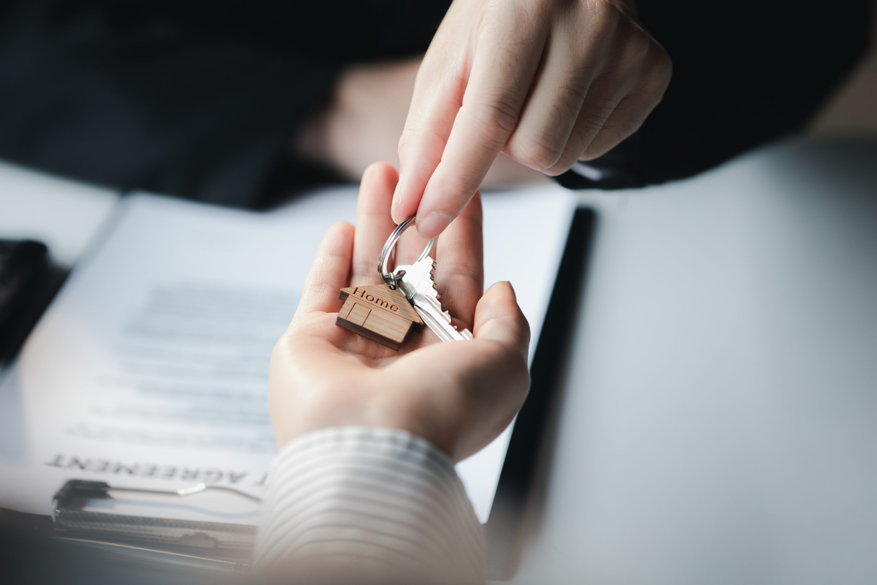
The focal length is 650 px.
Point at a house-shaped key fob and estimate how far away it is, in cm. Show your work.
Position in the image: (378, 314)
Edge pixels: (337, 296), (420, 326)
Size in pixels = sqrt((420 - 337)**2 + (326 - 296)**2) = 88 px
Real size ~ 3.5 cm
Distance = focal length * real size / size in pixels = 650 * 3.5 / 88 = 25.9 cm
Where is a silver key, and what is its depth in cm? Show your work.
Position in the image: (427, 297)
Edge pixels: (407, 264), (453, 340)
Size in pixels = sqrt((453 - 407)**2 + (340 - 264)**2) = 89 px
Real size ~ 3.9 cm
Distance = focal length * real size / size in pixels = 650 * 3.9 / 89 = 28.5 cm
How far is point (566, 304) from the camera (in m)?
0.357
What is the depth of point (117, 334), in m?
0.357
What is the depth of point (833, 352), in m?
0.335
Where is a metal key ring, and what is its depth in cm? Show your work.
Position in the image: (391, 245)
Edge pixels: (381, 277), (416, 216)
Size in pixels = sqrt((416 - 381)**2 + (277 - 216)**2) = 70 px
Real size ~ 3.1 cm
Distance = focal length * real size / size in pixels = 650 * 3.1 / 70 = 28.8 cm
